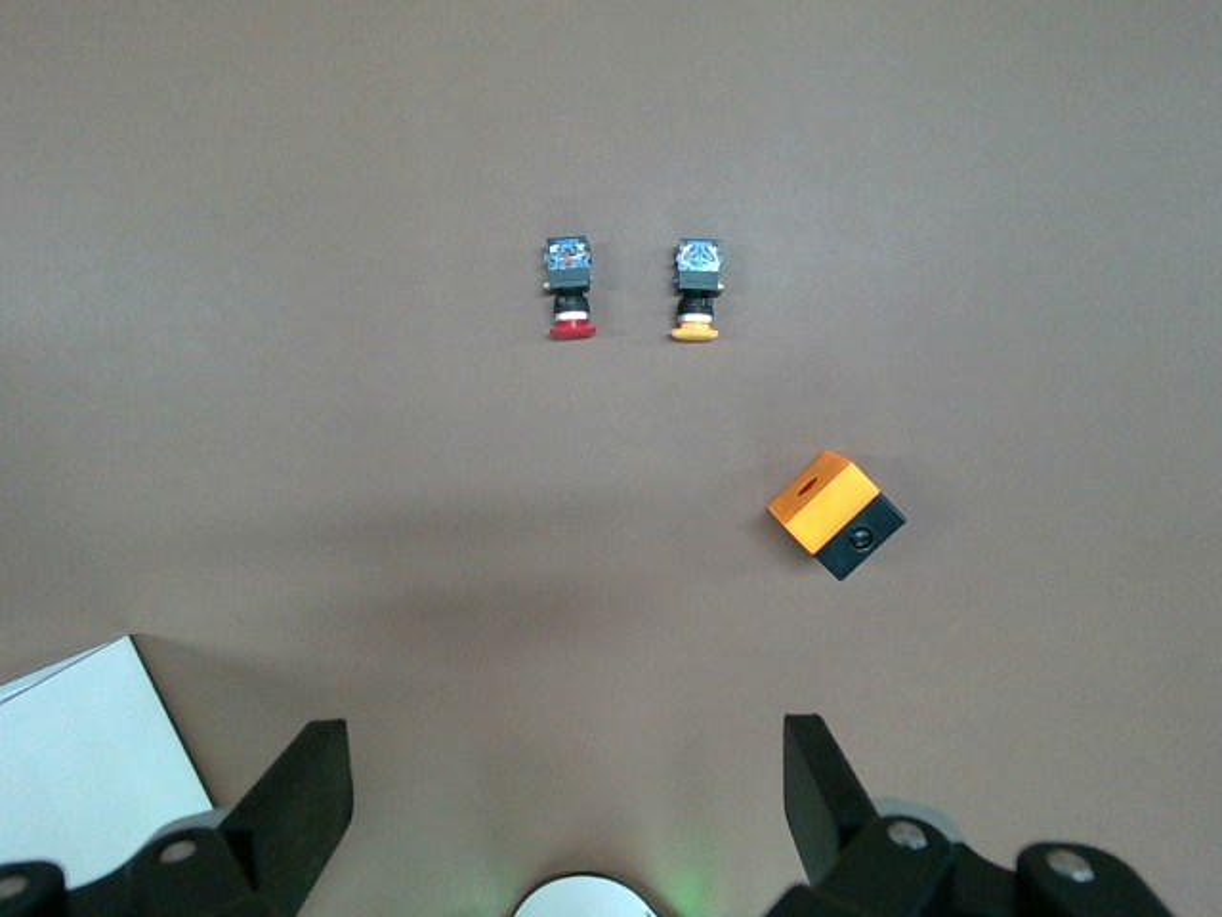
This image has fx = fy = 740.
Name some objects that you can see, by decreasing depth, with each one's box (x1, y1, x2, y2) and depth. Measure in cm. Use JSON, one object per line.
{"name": "orange and black block", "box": [670, 239, 724, 342], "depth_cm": 59.2}
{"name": "white box", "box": [0, 636, 212, 888], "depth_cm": 57.2}
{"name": "orange and black block", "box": [768, 451, 907, 581], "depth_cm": 56.5}

